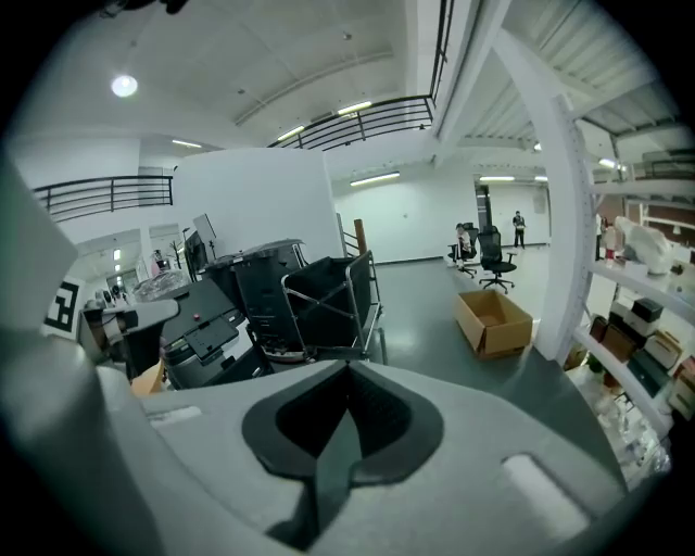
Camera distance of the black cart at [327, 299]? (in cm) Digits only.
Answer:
101
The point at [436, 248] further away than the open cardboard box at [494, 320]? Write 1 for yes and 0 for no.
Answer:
1
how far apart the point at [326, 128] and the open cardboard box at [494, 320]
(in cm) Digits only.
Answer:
439
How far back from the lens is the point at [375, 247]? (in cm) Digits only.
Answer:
441
